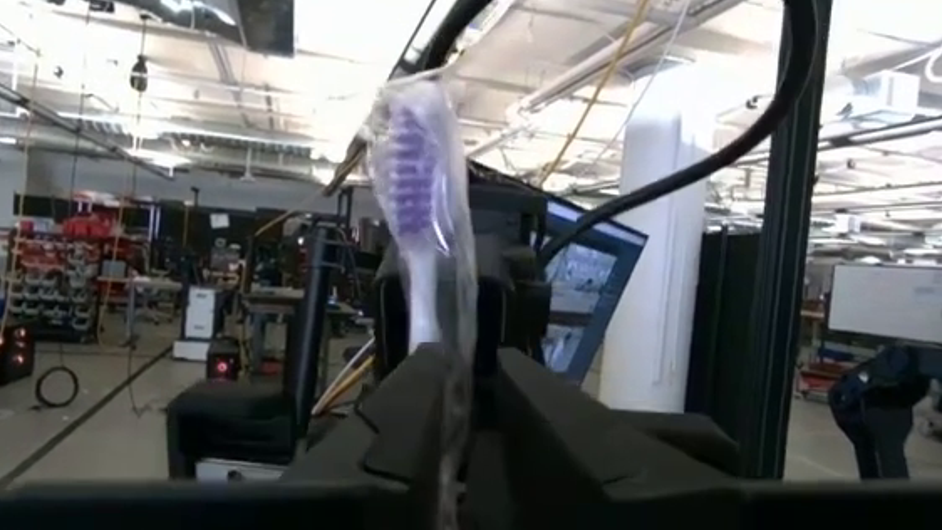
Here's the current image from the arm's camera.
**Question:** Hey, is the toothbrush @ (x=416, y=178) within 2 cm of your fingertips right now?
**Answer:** no

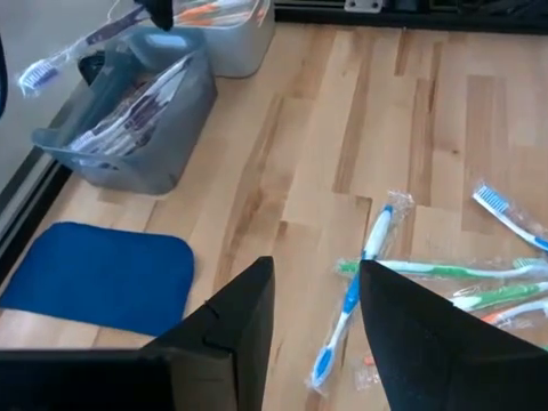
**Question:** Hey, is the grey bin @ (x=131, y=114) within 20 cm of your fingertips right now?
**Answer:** no

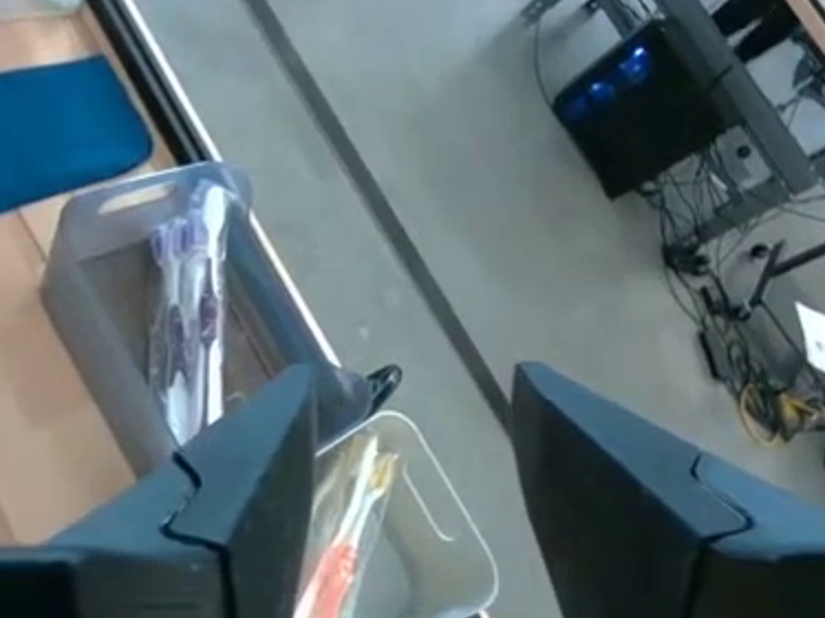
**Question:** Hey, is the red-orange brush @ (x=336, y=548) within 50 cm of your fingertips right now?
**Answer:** yes

